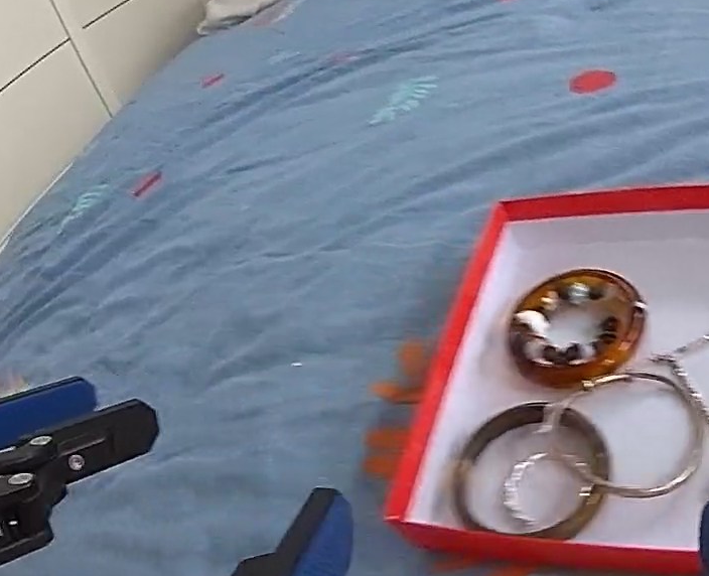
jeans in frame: No
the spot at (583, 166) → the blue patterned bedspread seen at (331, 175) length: 224 mm
